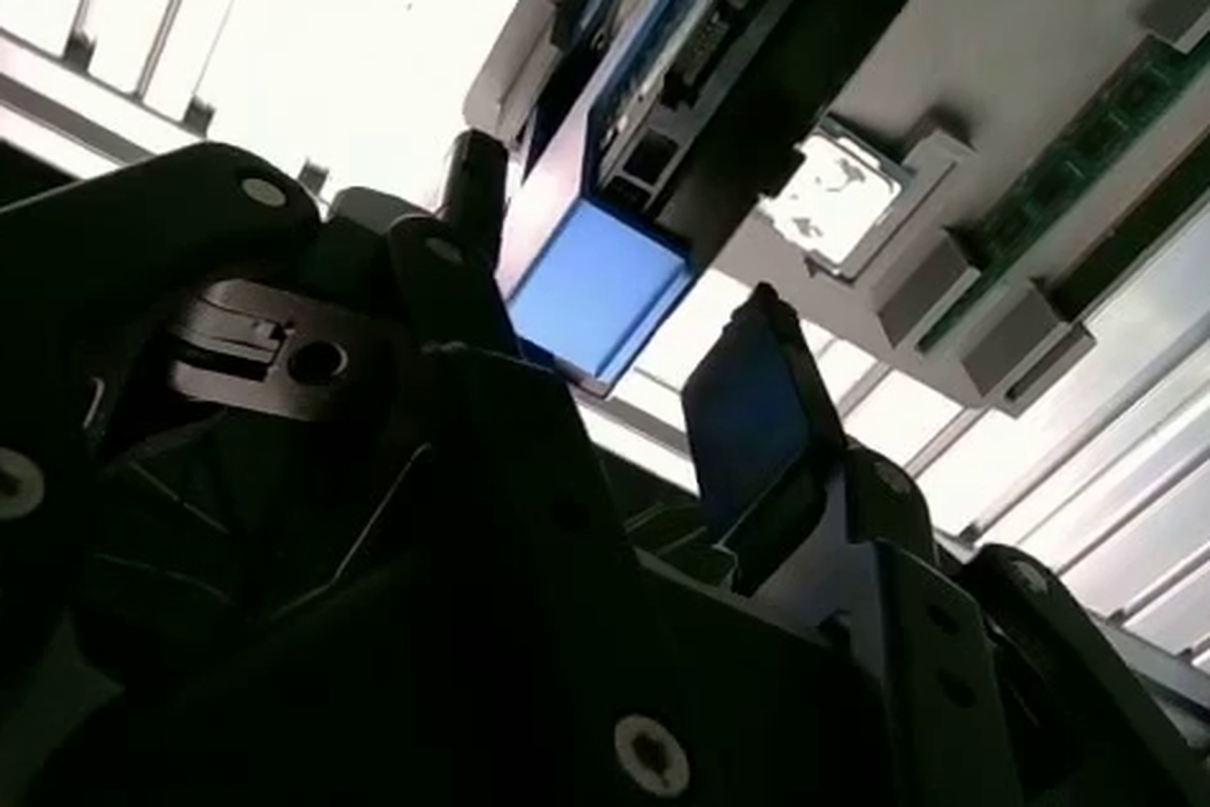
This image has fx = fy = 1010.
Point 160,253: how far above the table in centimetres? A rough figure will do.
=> 22 cm
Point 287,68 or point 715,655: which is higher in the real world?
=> Point 715,655
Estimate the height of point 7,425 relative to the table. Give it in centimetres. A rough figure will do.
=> 25 cm
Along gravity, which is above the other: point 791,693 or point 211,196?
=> Point 791,693
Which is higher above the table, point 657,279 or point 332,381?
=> Point 332,381
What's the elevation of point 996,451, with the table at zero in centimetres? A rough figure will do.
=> 0 cm
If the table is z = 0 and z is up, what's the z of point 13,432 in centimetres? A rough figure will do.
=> 25 cm
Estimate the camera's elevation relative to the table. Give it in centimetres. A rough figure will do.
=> 30 cm
